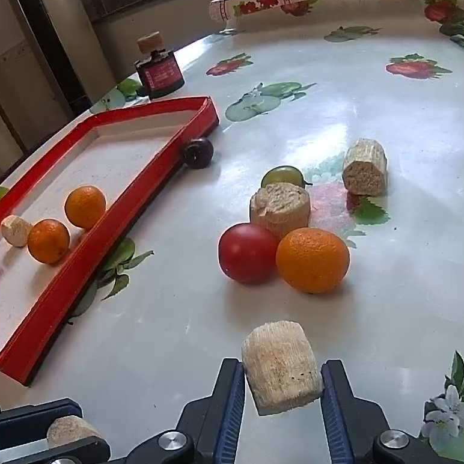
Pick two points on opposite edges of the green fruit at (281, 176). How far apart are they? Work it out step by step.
Actual span ≈ 2.6 cm
Opposite edges: (263, 176), (303, 177)
Apparent span = √((303 − 263)² + (177 − 176)²) = 40 px
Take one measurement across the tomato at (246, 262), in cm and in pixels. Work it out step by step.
Actual span ≈ 3.3 cm
Opposite edges: (245, 284), (249, 223)
Apparent span = √((249 − 245)² + (284 − 223)²) = 61 px
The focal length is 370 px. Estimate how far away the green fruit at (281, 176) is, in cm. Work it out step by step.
Depth = focal length × actual span ÷ apparent span = 370 × 2.6 ÷ 40 = 24.1 cm
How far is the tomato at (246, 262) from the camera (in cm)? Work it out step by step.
Depth = focal length × actual span ÷ apparent span = 370 × 3.3 ÷ 61 = 20.0 cm
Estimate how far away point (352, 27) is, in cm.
50.3
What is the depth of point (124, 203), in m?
0.247
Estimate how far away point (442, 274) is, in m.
0.181
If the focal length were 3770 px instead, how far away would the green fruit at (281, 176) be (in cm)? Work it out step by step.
Depth = focal length × actual span ÷ apparent span = 3770 × 2.6 ÷ 40 = 245.1 cm
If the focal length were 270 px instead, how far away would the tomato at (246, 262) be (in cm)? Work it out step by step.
Depth = focal length × actual span ÷ apparent span = 270 × 3.3 ÷ 61 = 14.6 cm
